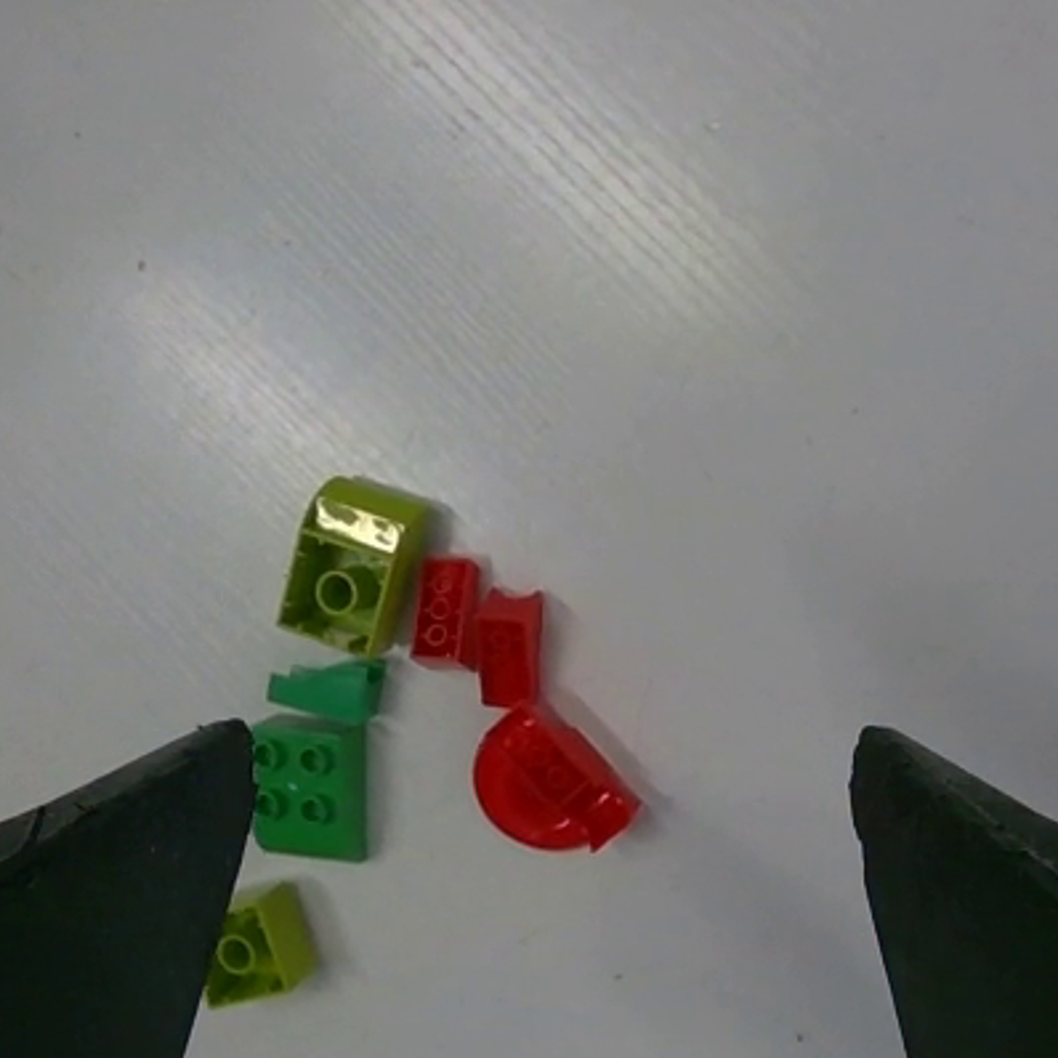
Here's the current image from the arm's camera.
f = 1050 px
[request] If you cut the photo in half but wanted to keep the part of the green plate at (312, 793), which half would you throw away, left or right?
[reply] right
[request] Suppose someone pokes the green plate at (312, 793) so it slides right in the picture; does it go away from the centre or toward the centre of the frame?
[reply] toward the centre
